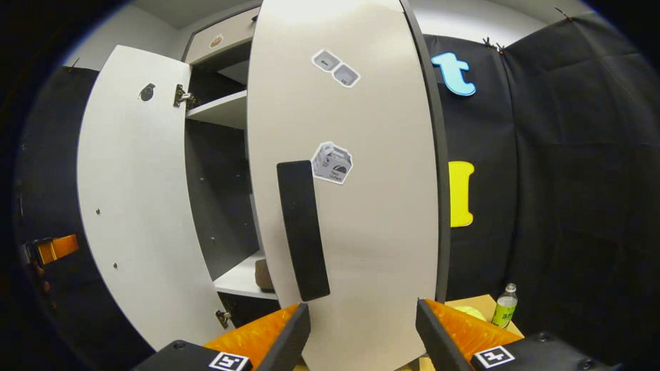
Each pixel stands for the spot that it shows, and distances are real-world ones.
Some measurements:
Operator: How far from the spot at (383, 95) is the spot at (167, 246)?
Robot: 18.0 in
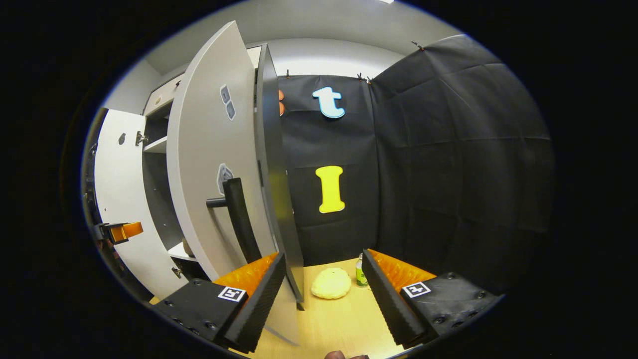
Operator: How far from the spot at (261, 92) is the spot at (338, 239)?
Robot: 42.8 in
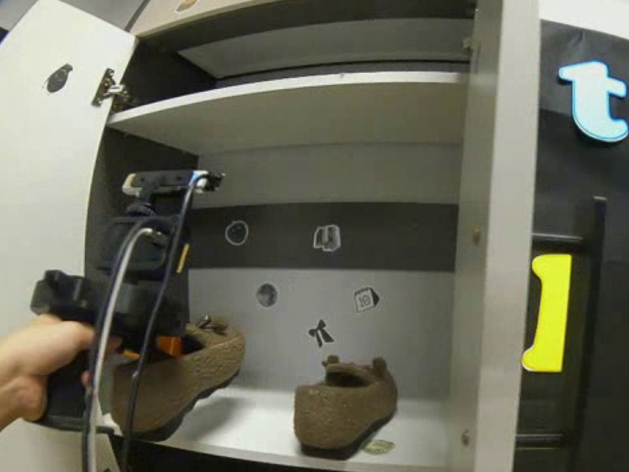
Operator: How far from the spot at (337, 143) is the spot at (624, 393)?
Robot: 40.0 in
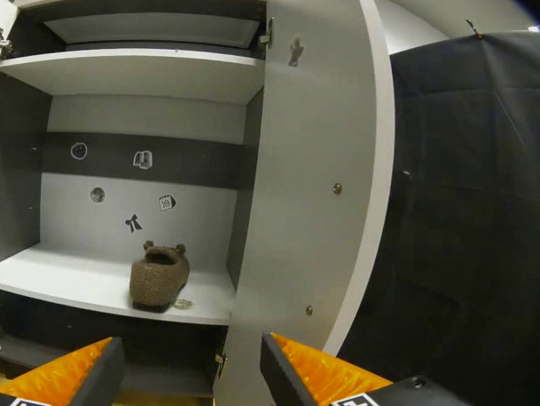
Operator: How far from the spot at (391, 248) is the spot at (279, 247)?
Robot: 37.5 in
